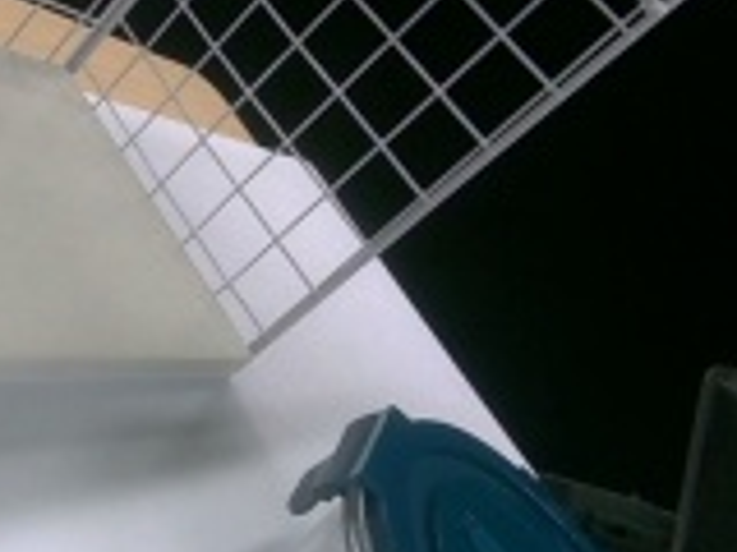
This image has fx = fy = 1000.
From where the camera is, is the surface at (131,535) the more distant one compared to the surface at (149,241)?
No
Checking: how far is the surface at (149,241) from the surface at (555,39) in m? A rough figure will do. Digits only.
0.94
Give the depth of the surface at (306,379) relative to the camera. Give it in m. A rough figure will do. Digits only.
0.44
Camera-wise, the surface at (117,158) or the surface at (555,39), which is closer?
surface at (117,158)
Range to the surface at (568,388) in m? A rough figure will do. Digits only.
1.28
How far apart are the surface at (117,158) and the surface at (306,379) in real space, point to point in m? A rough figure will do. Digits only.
0.12
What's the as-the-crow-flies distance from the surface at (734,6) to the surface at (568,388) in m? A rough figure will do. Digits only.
0.45
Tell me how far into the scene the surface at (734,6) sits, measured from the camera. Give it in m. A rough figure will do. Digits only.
1.22
